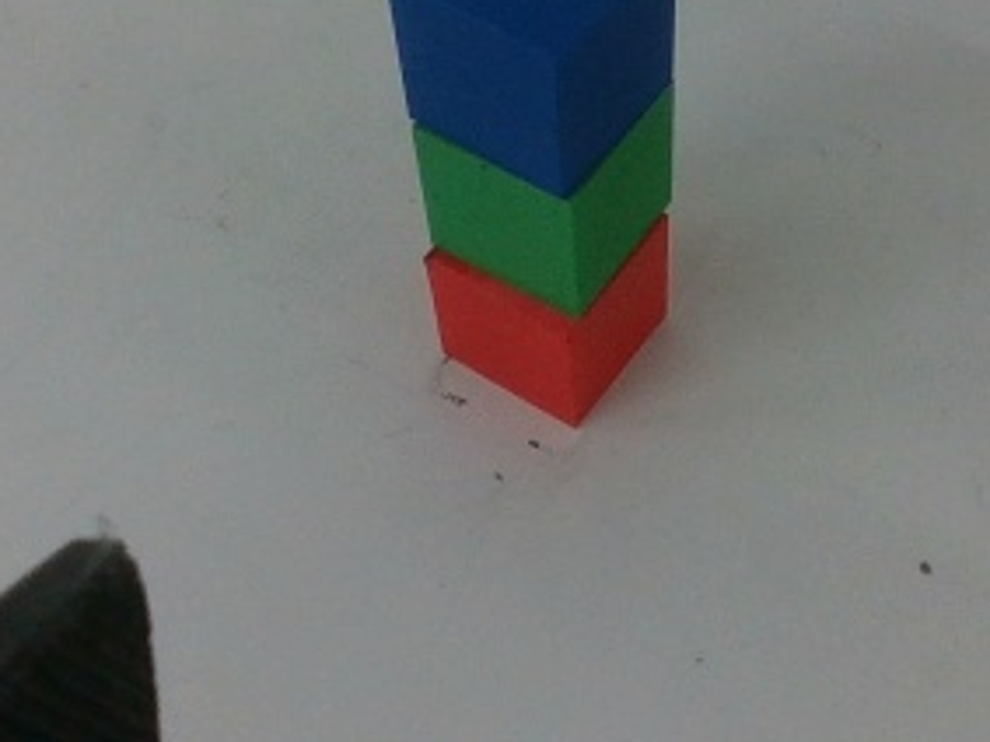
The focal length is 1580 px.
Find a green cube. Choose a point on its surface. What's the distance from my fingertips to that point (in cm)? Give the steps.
Where the fingertips would meet: pixel (635, 663), depth ~ 11.9 cm
Green cube: pixel (550, 243), depth ~ 40.7 cm
Forward = object depth - fingertip depth = 40.7 - 11.9 = 28.8 cm
Right of the fingertips ~ -0.6 cm
Down from the fingertips ~ -3.1 cm
Total distance = sqrt(forward**2 + right**2 + down**2) = sqrt(28.8**2 + (-0.6)**2 + (-3.1)**2) = 29.0 cm
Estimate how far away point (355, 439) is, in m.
0.470
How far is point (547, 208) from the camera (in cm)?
39.4
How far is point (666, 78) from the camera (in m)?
0.401
